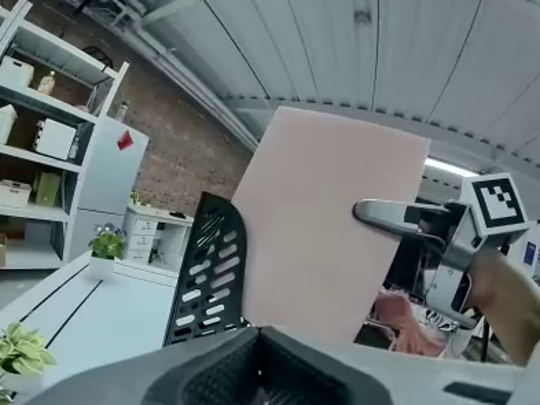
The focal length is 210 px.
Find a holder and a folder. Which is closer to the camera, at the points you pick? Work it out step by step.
Holder: pixel (204, 268), depth ≈ 30.9 cm
Folder: pixel (329, 228), depth ≈ 26.3 cm
Compare the depths: 26.3 < 30.9
Closer to the camera: folder
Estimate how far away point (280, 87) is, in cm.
264.6
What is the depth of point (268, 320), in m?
0.260
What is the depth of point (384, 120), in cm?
232.0
